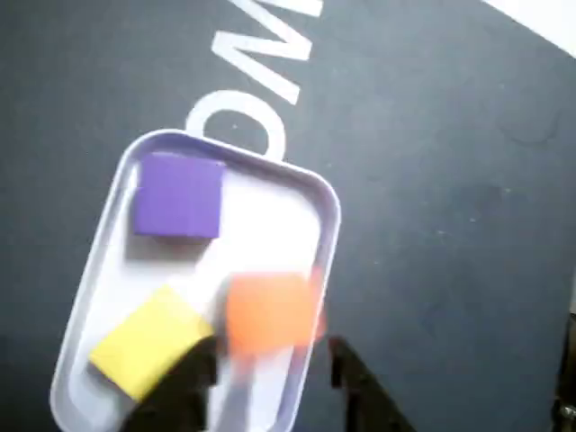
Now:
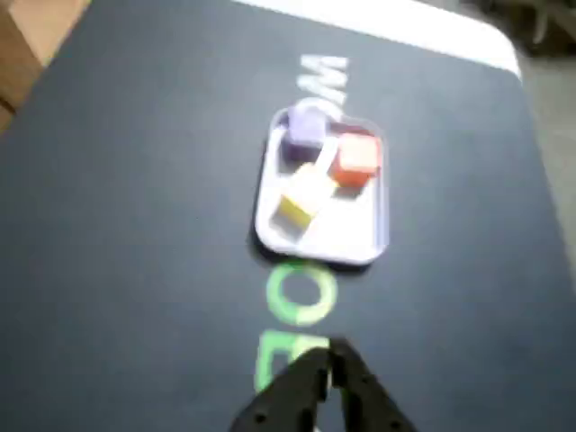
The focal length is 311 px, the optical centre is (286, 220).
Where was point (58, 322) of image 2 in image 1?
out of view
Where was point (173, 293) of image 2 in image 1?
out of view
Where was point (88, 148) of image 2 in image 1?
out of view
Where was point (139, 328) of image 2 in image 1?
out of view
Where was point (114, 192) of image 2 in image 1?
out of view
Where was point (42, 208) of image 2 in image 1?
out of view
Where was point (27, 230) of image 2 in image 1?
out of view
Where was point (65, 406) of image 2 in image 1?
out of view
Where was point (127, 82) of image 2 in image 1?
out of view
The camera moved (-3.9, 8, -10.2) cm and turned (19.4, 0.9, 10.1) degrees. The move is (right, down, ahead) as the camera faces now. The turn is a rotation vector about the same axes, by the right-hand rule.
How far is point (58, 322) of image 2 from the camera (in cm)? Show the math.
Same point in image 1: out of view, so can't triangulate
Depth ≈ 13.7 cm
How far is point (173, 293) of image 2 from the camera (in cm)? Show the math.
Same point in image 1: out of view, so can't triangulate
Depth ≈ 15.3 cm
